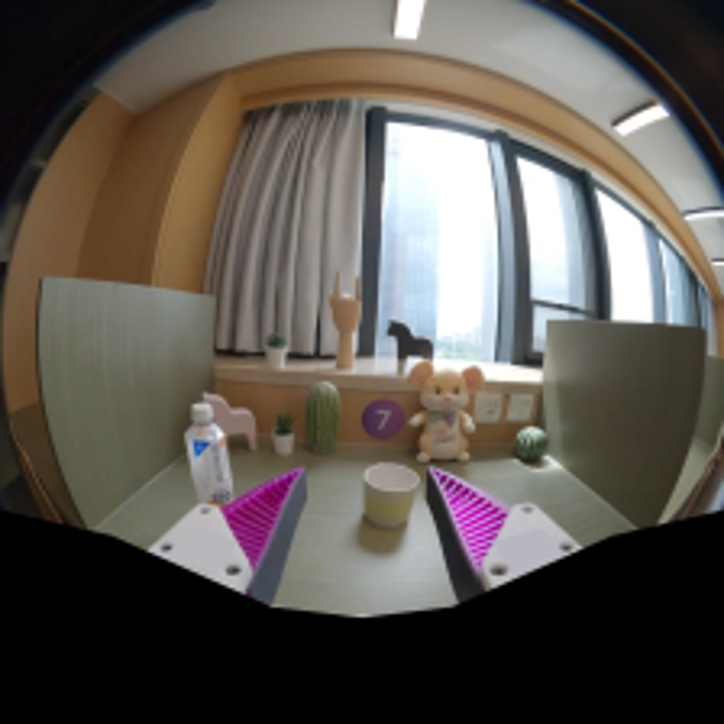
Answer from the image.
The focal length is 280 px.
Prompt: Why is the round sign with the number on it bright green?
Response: It's actually purple.

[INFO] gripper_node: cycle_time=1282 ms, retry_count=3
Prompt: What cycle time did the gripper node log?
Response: 1282 ms

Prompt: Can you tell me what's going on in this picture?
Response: A gripper with magenta-ribbed fingers is reaching over a desk by a window, with a pale cup between its fingers and various ornaments behind.

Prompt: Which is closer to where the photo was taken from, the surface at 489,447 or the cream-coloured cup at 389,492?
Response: The cream-coloured cup at 389,492

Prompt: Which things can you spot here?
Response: A cup, a bottle, a stuffed mouse, horse figures, potted plants, cactus-like ornaments, a wooden hand, a curtain, windows and desk dividers.

